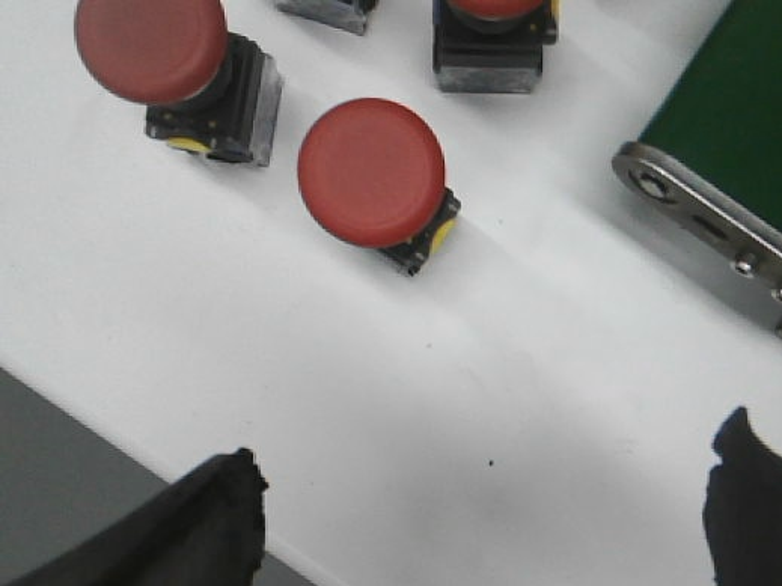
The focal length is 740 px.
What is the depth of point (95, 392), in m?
0.260
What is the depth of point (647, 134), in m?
0.203
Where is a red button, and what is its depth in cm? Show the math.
Position in the image: (369, 158)
Opposite edges: (371, 98), (371, 246)
Apparent size = 246 - 98 = 148 px
Actual size ≈ 3.8 cm
Depth = focal length · actual size / apparent size = 740 · 3.8 / 148 = 19.0 cm
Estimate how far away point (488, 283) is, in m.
0.265
